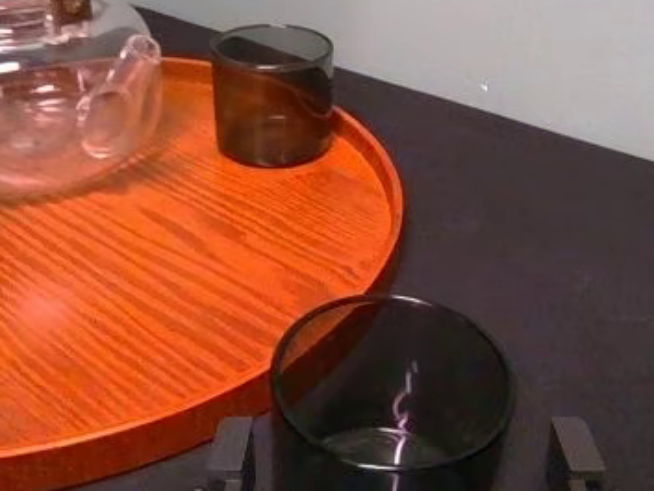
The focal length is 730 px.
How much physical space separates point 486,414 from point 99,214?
0.748 feet

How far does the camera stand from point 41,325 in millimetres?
292

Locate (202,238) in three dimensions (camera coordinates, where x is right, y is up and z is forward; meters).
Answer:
(-0.058, 0.004, 0.347)

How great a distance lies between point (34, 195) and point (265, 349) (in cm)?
15.6

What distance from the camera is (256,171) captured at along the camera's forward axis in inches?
15.78

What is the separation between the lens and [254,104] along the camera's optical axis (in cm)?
38.3

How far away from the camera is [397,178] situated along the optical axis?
1.216 feet

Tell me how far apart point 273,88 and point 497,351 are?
0.220 metres

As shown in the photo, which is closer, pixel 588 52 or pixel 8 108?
pixel 8 108

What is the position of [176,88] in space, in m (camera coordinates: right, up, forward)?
(-0.099, 0.105, 0.490)

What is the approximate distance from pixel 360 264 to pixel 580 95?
0.222 metres

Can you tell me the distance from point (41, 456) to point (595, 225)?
27.8cm

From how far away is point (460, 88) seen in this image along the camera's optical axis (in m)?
0.508

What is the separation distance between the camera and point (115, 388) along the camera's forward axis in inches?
10.40

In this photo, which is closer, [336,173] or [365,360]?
[365,360]

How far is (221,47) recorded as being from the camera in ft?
1.315

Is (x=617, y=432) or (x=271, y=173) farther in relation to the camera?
(x=271, y=173)

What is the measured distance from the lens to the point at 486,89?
0.497 metres

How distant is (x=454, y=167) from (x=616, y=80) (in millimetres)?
122

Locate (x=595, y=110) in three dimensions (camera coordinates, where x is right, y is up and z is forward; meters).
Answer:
(0.173, 0.087, 0.455)

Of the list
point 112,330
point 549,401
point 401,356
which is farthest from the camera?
point 112,330

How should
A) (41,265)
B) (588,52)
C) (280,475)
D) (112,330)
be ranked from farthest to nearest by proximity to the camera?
(588,52) > (41,265) > (112,330) > (280,475)

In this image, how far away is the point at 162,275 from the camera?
1.052ft
